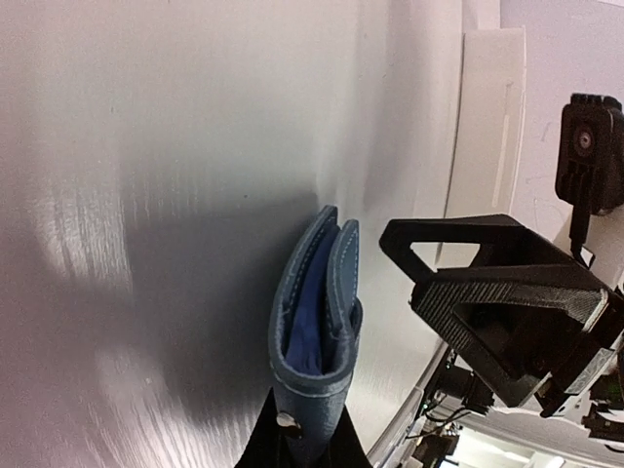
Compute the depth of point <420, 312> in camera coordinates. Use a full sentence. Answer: The camera is separated from point <420, 312> by 11.3cm.
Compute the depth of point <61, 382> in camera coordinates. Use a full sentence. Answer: The camera is separated from point <61, 382> by 5.6cm.
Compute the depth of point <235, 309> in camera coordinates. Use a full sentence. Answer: The camera is separated from point <235, 309> by 9.9cm.
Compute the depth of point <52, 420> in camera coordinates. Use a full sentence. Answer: The camera is separated from point <52, 420> by 5.4cm.
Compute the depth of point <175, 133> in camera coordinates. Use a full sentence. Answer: The camera is separated from point <175, 133> by 6.9cm.
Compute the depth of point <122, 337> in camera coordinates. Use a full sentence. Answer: The camera is separated from point <122, 337> by 6.9cm.
